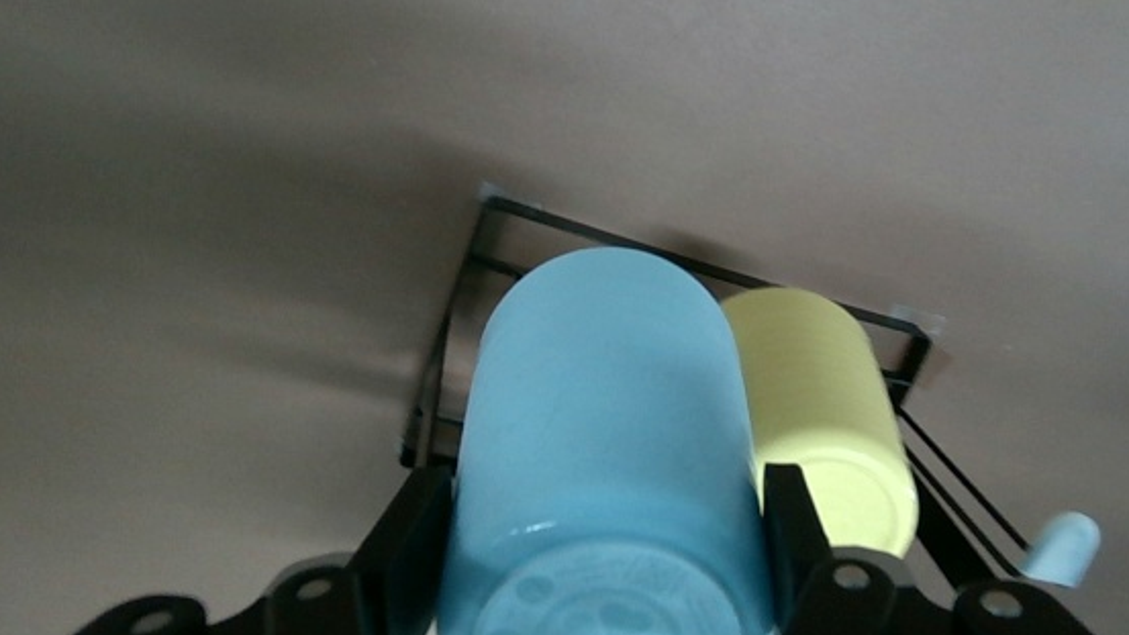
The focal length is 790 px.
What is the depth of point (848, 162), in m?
0.369
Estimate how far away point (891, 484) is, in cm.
23.1
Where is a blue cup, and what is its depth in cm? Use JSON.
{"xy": [607, 544], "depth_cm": 12.1}
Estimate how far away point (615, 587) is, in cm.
12.2
